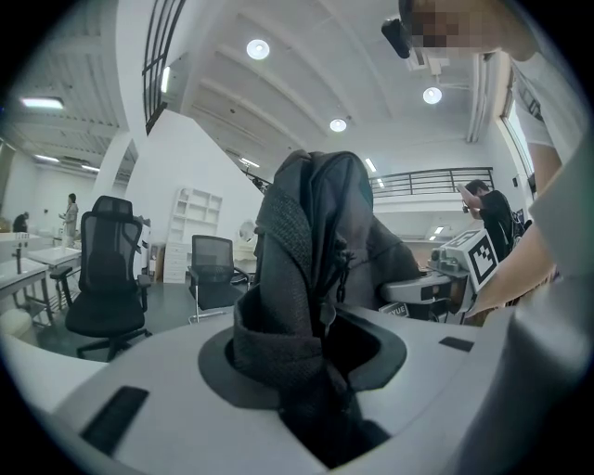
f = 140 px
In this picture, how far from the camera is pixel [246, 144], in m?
Estimated at 5.806m.

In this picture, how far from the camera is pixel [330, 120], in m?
Estimated at 4.273m.

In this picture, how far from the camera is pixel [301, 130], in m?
Estimated at 5.051m.

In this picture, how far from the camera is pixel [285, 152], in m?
Estimated at 6.325m.

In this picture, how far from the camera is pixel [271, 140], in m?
Estimated at 5.636m.

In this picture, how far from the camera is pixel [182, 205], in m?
Estimated at 2.282m.

